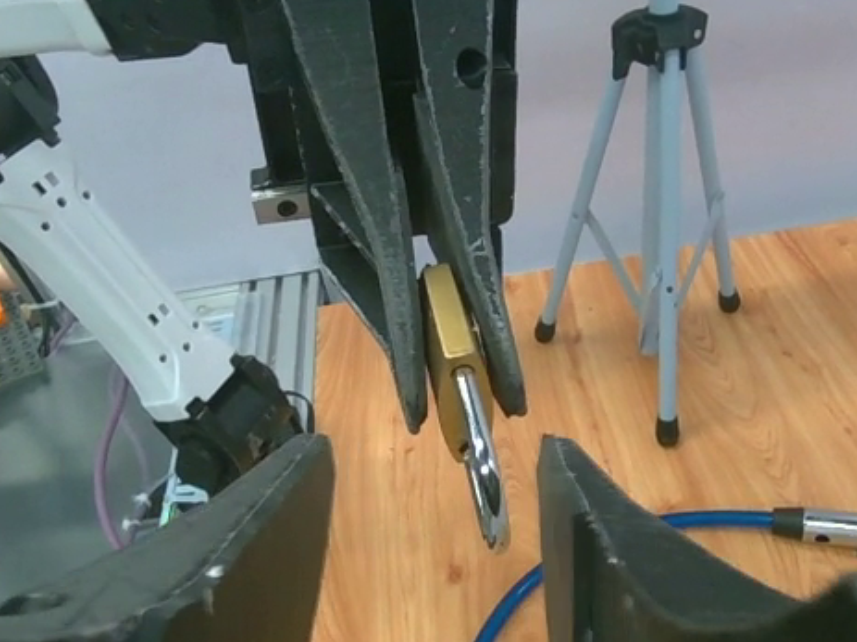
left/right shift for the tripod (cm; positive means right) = 13
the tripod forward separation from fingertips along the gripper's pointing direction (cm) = 40
